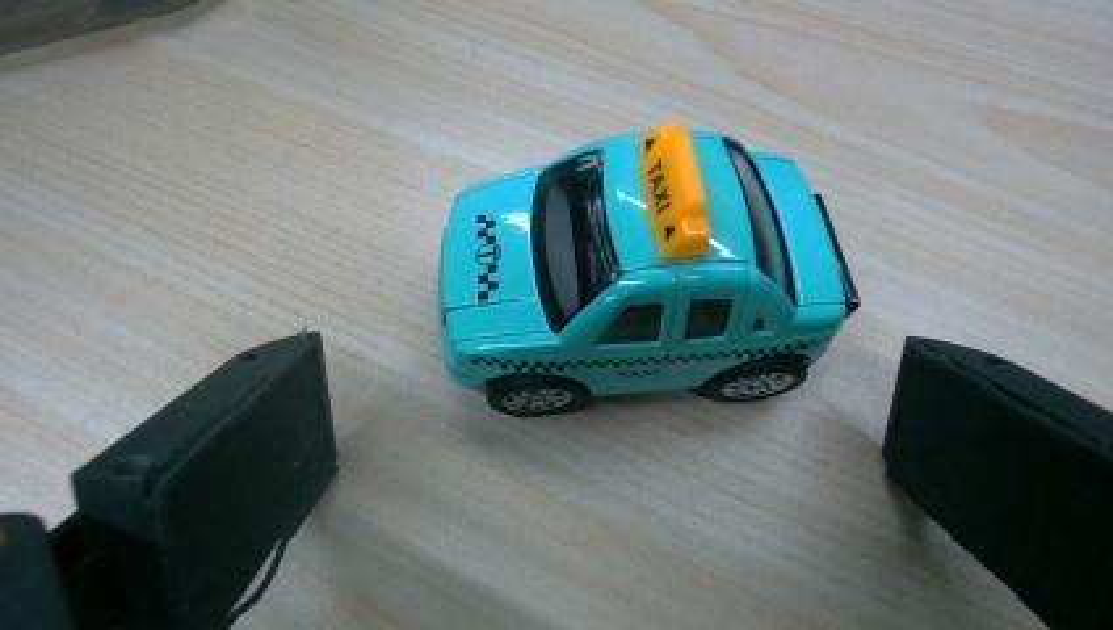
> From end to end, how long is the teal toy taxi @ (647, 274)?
0.063 m
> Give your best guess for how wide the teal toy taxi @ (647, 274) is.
0.040 m
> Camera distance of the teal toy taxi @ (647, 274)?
0.077 m
